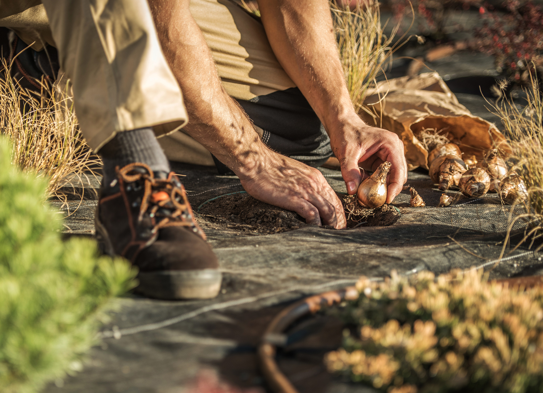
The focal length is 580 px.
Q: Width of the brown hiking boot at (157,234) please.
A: about 11.1 cm
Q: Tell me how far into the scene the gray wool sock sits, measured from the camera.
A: about 81.4 cm
